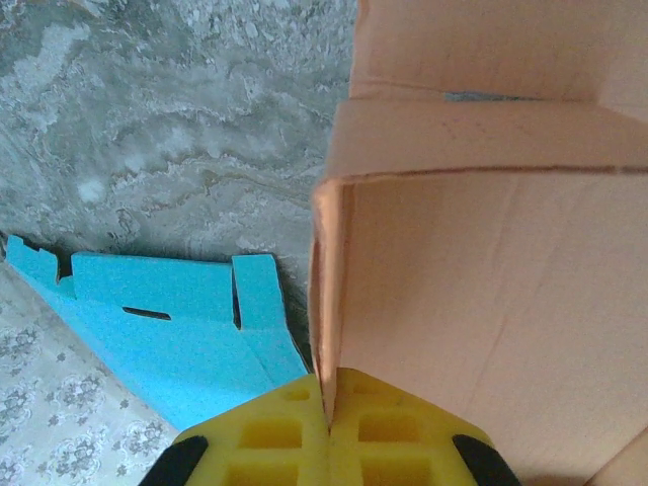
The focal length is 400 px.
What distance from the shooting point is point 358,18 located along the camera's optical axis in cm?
9.3

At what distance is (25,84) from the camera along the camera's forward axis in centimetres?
17.8

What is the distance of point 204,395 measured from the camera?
10.89 inches

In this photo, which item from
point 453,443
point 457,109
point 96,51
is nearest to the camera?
point 453,443

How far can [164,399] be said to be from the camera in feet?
1.10

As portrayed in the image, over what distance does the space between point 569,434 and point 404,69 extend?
14.5 cm

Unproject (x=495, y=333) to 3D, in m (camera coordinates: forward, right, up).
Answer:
(0.121, 0.052, -0.028)

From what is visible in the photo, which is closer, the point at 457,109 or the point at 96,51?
the point at 457,109

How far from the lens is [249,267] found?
17.8 centimetres

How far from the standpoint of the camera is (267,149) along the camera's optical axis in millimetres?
135

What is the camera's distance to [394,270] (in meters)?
0.11

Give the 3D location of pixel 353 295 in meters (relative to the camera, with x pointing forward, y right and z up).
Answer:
(0.124, 0.009, -0.016)

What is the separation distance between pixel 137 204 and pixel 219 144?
8.2 cm

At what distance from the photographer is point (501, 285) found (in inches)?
4.28

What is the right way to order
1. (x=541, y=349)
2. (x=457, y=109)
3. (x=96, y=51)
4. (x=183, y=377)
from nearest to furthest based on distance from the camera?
(x=457, y=109)
(x=541, y=349)
(x=96, y=51)
(x=183, y=377)

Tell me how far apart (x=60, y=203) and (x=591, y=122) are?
0.902ft

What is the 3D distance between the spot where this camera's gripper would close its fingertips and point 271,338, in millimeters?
94

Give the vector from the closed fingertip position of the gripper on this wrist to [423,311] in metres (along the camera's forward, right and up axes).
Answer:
(0.029, 0.029, 0.014)

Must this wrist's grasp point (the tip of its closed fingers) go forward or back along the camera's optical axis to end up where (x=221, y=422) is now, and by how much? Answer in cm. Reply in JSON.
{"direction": "back", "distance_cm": 2.5}

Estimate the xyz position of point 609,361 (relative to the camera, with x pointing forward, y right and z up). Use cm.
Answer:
(11.7, 8.5, -3.5)

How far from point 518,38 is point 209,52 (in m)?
0.09

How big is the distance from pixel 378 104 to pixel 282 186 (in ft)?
0.19

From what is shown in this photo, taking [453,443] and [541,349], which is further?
[541,349]

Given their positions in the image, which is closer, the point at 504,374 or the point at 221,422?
the point at 221,422

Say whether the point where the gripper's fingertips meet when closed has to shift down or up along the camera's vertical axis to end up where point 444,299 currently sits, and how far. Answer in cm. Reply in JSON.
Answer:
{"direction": "up", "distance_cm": 1.9}

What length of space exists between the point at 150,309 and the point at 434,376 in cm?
15.1

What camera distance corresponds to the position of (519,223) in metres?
0.10
